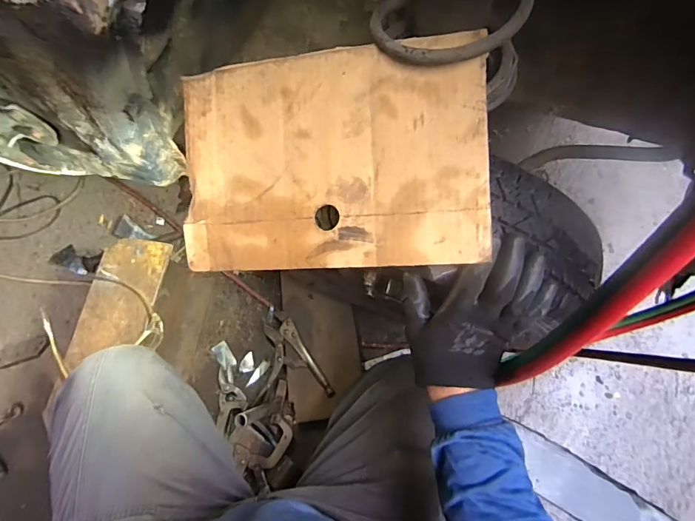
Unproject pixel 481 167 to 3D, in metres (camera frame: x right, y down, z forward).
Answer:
(0.116, -0.081, 0.360)

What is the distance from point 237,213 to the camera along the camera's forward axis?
1.342 feet

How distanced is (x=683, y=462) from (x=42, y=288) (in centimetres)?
152.6

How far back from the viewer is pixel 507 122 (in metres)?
1.174

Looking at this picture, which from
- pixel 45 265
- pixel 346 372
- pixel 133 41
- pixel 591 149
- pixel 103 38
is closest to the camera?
pixel 103 38

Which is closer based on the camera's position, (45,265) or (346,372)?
(346,372)

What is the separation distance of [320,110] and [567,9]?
30.8 centimetres

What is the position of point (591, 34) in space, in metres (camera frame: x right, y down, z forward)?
(0.278, -0.257, 0.471)

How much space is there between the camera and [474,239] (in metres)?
0.362

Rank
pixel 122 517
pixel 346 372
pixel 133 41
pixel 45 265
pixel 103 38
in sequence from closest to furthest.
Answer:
pixel 103 38
pixel 133 41
pixel 122 517
pixel 346 372
pixel 45 265

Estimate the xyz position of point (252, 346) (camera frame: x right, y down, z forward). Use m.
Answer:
(-0.223, 0.202, 0.968)

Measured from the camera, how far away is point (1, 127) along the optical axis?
1.711 feet

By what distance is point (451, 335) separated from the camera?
424mm

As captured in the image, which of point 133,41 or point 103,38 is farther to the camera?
point 133,41

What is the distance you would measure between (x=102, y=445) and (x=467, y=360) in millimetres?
446

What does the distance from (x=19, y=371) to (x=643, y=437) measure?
1420 mm

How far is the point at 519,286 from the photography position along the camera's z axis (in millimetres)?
405

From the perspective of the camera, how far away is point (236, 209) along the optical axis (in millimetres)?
409

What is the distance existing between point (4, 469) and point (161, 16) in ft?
3.289

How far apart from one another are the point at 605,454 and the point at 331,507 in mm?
692

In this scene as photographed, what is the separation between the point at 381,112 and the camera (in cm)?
37.6

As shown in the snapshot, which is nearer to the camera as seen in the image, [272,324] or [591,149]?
[591,149]

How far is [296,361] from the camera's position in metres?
0.896
